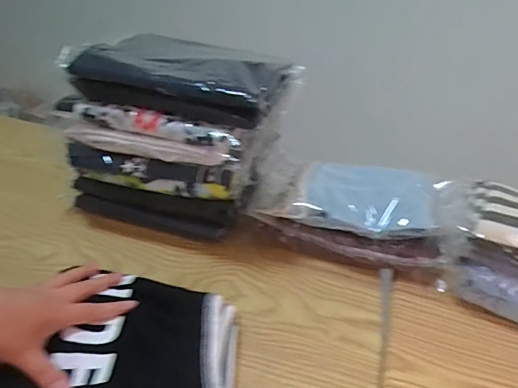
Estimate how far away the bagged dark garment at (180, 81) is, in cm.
55.1
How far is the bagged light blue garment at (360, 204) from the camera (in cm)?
57.1
